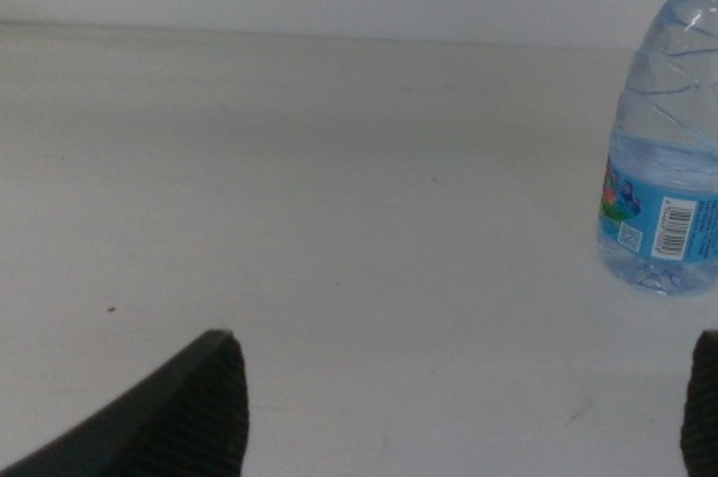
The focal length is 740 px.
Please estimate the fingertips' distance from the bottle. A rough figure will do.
about 23 cm
